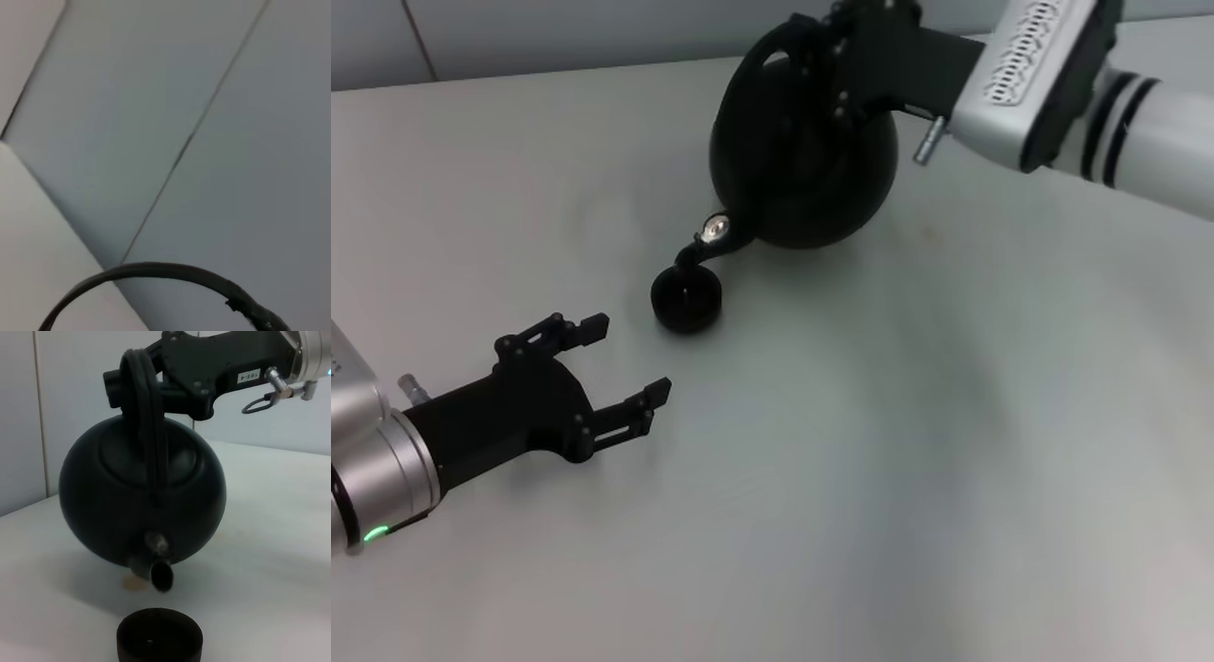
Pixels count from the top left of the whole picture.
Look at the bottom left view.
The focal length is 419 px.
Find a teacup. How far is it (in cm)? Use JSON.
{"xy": [158, 642], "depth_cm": 27.8}
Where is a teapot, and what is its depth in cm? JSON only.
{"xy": [142, 492], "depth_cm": 26.1}
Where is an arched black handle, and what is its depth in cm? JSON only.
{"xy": [147, 407], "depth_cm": 24.3}
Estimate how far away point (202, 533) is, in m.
0.281
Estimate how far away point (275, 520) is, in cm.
47.3
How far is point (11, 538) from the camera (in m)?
0.438
